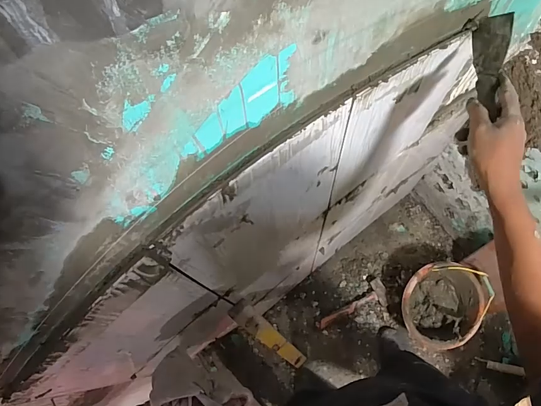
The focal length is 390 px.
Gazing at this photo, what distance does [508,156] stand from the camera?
338 mm

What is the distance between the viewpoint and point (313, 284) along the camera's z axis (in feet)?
4.529

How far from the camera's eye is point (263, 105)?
0.322 metres

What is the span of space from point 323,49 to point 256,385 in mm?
1216

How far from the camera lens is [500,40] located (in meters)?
0.378

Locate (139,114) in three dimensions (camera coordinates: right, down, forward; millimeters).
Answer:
(-83, -55, 229)

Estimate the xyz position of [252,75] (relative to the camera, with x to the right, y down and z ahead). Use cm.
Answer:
(-1.7, -9.3, 27.8)

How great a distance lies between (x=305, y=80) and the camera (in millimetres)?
329

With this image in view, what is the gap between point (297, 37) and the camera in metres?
0.268

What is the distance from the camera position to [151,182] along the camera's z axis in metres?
0.297

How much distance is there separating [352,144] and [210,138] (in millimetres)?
255

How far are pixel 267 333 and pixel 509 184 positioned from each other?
0.755 metres

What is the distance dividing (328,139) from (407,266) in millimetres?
1082

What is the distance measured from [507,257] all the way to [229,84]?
1.039 ft

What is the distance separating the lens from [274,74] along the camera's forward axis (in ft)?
0.962

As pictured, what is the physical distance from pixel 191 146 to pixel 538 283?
0.349 m

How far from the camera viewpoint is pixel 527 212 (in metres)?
0.329

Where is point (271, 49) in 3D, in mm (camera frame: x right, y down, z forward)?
(-4, -109, 264)
